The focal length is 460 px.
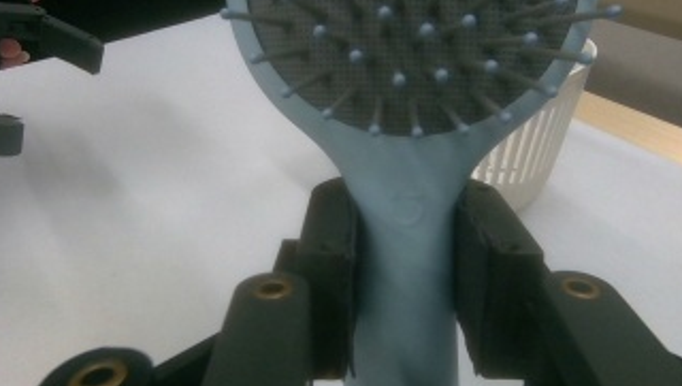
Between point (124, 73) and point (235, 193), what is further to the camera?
point (124, 73)

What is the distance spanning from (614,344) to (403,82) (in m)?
0.051

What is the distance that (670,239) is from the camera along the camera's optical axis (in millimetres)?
283

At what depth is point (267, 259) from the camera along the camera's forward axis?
0.283 meters

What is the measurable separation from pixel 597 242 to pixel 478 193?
234mm

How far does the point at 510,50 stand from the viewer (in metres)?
0.077

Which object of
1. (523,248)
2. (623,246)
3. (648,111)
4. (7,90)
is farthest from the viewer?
(648,111)

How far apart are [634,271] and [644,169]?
0.114m

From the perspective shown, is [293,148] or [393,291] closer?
[393,291]

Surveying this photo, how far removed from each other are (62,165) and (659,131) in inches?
20.34

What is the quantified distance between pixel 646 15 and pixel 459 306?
5.657ft

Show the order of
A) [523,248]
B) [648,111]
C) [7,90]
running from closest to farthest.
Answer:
[523,248], [7,90], [648,111]

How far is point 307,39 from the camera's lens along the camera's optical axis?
0.270ft

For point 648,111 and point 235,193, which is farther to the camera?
point 648,111

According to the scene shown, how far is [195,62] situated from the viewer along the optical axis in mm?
495

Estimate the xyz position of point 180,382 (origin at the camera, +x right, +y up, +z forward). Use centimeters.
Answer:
(-2.2, -2.6, 6.6)

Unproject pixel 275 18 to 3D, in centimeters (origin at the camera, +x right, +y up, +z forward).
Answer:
(-1.1, 3.1, 8.1)

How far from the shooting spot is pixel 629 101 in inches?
68.73

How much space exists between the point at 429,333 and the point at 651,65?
239.9 cm

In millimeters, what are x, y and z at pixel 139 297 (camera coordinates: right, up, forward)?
(-112, -58, 264)

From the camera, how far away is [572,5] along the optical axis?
0.078 metres

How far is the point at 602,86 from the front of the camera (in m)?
1.836

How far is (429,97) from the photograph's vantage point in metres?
0.082
